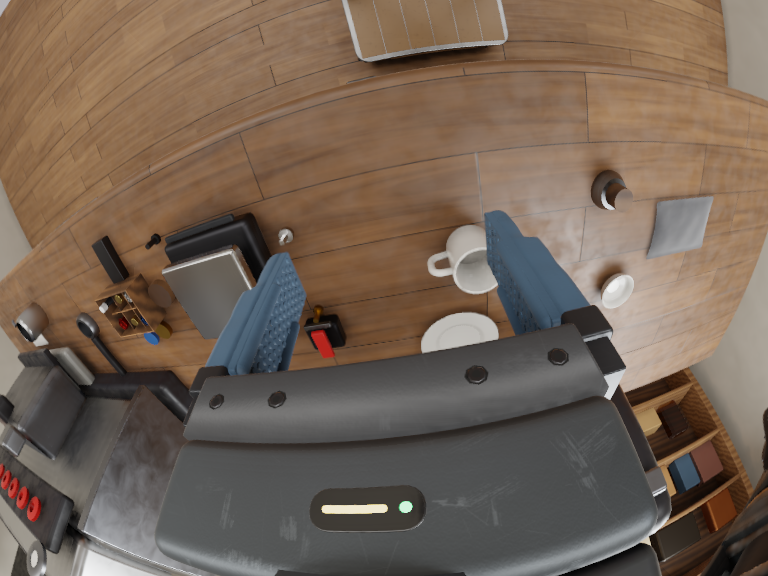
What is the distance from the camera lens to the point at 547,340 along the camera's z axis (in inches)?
2.42

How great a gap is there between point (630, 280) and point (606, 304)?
7.8 centimetres

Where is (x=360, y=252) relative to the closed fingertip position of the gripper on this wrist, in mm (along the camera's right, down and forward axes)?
(-43, -46, 394)

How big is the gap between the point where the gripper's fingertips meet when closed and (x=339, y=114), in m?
0.354

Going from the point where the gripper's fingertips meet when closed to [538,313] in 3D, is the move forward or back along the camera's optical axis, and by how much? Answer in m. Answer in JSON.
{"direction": "back", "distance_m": 0.069}

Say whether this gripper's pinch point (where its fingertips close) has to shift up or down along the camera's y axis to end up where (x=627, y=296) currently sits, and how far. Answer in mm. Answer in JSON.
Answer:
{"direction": "down", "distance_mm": 35}

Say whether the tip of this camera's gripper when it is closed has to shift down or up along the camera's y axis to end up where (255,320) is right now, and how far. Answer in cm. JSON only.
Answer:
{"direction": "down", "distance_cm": 2.8}

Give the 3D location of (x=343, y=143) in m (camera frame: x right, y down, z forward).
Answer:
(-0.060, -0.214, 0.436)

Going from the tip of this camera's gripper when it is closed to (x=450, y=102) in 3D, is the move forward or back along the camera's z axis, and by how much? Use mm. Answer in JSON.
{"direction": "forward", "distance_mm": 244}

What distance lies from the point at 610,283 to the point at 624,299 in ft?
0.277

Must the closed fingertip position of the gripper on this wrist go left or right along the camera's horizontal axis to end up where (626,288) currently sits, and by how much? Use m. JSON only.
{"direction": "right", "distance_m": 0.542}

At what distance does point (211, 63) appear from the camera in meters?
0.996

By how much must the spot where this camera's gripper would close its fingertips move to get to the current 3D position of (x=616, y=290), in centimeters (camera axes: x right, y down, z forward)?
(52.1, 2.1, 43.1)

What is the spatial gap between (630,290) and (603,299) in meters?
0.072

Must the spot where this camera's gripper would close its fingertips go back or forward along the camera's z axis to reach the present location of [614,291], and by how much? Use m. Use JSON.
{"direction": "forward", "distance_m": 0.434}

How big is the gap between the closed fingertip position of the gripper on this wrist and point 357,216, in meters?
0.371

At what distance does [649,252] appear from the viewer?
20.59 inches

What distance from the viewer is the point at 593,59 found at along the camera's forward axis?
0.951 metres

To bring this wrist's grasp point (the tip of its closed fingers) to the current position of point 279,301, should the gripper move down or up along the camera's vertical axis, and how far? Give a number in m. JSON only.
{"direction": "down", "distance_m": 0.021}

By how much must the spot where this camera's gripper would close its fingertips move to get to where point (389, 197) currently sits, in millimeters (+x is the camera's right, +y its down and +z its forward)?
(6, -127, 335)
